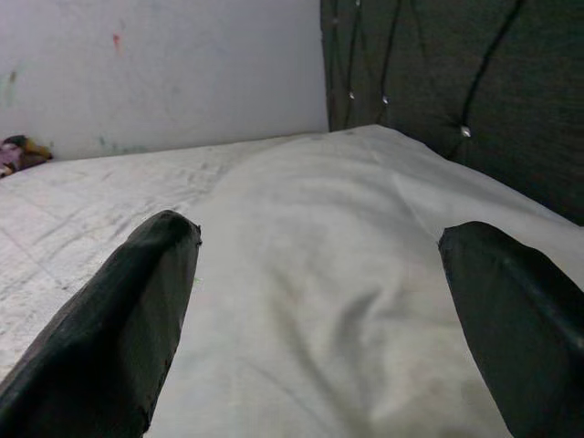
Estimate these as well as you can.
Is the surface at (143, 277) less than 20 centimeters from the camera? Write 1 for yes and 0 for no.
1
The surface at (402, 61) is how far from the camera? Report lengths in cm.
51.8
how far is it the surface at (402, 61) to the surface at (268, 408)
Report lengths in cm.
50.1
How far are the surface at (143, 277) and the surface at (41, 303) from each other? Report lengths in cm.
51.5
